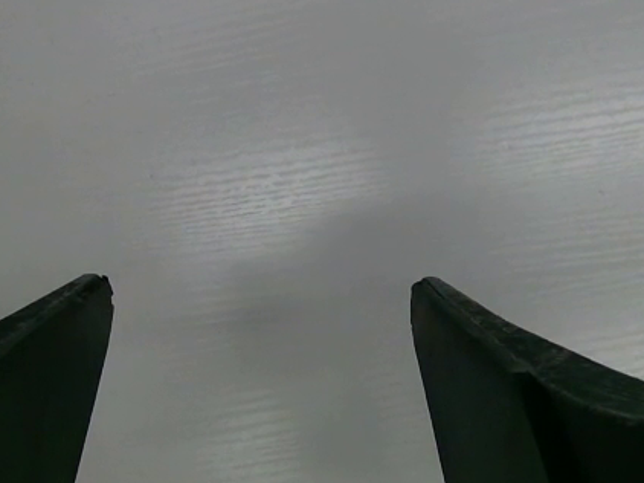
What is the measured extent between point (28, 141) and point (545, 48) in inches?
8.83

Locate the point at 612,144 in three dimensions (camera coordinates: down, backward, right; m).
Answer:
(-0.040, -0.249, 0.118)

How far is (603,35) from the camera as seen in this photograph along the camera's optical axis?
0.25 meters

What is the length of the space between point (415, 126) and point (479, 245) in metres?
0.06

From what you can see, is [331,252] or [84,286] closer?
[84,286]

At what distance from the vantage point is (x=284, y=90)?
25.1 cm

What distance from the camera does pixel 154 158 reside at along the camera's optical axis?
252 millimetres

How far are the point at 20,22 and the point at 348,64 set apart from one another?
147mm

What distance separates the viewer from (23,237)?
0.25 metres

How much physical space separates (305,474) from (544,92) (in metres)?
0.19

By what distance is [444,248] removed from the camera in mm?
251

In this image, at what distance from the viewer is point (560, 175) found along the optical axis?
249mm

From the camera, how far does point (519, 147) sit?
24.9cm

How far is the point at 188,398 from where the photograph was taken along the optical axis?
25.4cm

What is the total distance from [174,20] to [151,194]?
0.08m

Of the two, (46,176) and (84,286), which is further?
(46,176)

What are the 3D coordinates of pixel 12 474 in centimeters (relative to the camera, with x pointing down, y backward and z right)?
(3.8, -9.5, -5.0)

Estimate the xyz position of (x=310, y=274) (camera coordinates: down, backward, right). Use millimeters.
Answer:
(14, -252, -5)

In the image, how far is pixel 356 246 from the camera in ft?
0.82

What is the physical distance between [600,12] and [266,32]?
0.14 metres

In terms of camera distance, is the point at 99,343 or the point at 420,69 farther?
the point at 420,69
